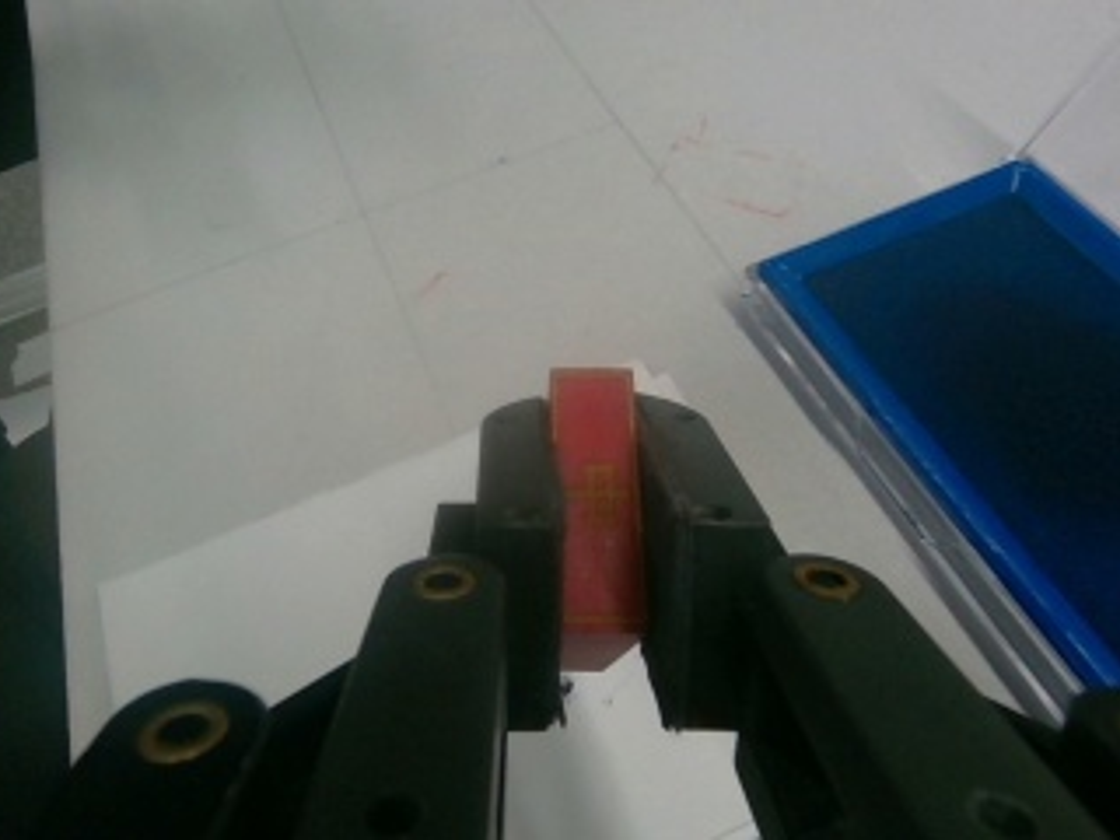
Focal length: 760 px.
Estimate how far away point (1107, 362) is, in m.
0.17
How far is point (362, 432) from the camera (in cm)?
20.7
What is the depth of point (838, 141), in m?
0.24
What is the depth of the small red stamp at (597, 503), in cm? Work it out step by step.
Physical size ≈ 4.0 cm
Edge pixels: (591, 367), (605, 664)
Size in the image = √((605 - 591)² + (664 - 367)²) = 297 px
Distance from the camera = focal length · physical size / size in the image = 760 · 4.0 / 297 = 10.2 cm
